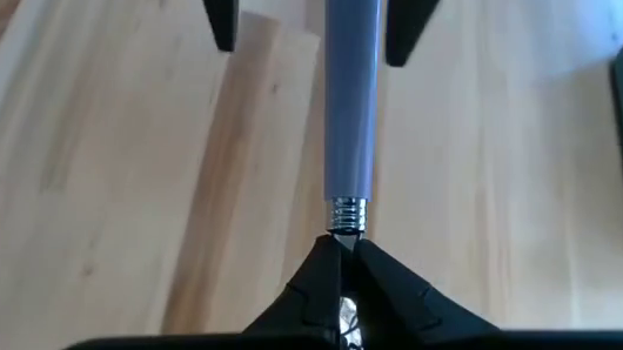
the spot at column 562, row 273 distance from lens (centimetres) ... 22
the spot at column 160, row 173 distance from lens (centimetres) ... 16
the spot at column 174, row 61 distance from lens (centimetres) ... 18
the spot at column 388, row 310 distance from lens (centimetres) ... 7
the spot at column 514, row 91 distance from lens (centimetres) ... 25
